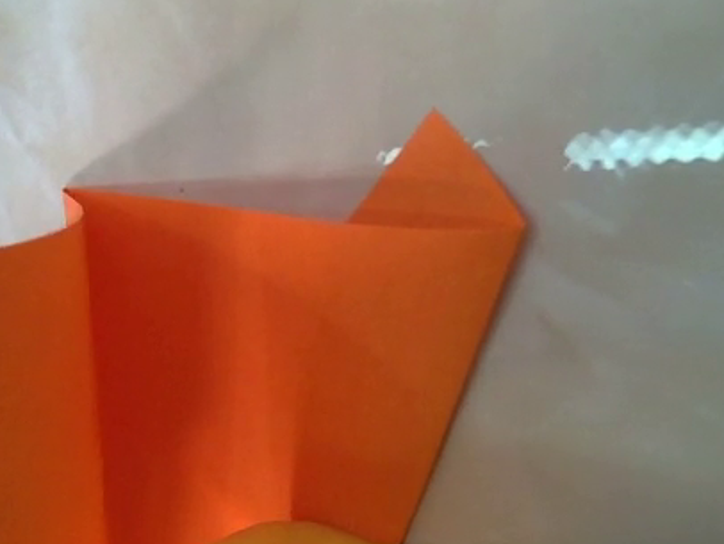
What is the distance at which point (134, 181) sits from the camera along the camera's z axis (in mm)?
96

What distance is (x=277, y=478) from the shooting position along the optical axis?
0.087 meters

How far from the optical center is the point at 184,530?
103mm

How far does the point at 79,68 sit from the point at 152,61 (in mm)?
18

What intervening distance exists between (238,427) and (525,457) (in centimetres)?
3.9

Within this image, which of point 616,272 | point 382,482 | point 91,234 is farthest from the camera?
point 91,234

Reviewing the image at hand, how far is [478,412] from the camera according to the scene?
6.9 centimetres

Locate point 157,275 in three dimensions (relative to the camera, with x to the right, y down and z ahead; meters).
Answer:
(-0.028, 0.000, 0.093)

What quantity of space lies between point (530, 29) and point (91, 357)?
0.080 metres

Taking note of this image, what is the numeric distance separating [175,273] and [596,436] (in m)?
0.055

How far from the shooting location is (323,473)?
0.271 feet

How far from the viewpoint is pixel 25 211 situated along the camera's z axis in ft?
0.388

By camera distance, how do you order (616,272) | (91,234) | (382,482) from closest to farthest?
(616,272)
(382,482)
(91,234)

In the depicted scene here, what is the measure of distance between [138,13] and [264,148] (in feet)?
0.088

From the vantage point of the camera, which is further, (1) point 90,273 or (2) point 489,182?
(1) point 90,273

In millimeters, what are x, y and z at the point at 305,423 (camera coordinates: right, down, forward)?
(-7, 18, 82)

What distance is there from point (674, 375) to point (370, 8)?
0.041 meters

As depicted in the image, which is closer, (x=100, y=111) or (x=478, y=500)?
(x=478, y=500)

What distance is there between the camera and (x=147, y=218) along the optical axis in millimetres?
91

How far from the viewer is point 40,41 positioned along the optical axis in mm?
103

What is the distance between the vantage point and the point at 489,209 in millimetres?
63

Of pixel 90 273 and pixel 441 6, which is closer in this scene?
pixel 441 6

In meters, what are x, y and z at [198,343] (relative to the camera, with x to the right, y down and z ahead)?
(-0.022, 0.009, 0.091)
